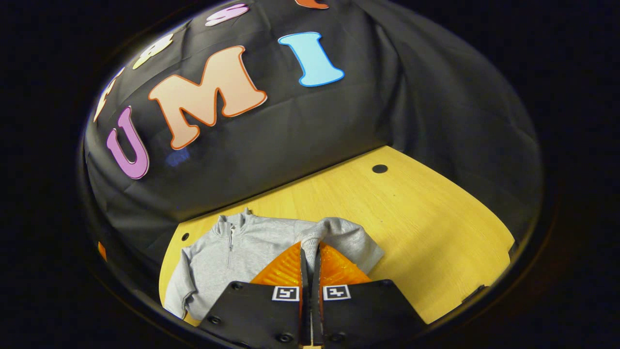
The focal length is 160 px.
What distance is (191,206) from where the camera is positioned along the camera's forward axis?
541 mm

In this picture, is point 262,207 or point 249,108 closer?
point 249,108

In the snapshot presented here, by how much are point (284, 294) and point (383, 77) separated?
746 millimetres

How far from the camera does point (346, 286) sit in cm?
6.4

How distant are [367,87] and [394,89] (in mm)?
152

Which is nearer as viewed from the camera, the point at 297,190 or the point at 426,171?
the point at 426,171

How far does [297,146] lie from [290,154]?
4.3 centimetres

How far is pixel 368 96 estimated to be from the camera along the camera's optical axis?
19.33 inches

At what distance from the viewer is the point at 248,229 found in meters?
0.434

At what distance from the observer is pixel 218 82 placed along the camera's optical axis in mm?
347

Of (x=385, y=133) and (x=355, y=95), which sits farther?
(x=385, y=133)

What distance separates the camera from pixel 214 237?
43.9cm

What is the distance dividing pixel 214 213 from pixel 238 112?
1.650ft

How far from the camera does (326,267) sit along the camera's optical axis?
0.095 meters

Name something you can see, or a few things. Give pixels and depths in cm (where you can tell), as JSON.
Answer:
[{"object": "sweatshirt", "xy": [227, 252], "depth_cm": 36.7}, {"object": "sleeve", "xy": [338, 238]}, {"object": "table", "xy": [426, 232], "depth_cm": 25.1}, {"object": "wall", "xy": [338, 126], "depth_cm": 53.0}]

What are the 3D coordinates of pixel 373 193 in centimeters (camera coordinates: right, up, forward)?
(18.1, -4.9, 41.8)

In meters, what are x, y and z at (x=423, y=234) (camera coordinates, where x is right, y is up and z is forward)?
(0.244, -0.139, 0.251)

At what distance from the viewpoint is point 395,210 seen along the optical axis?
339 millimetres
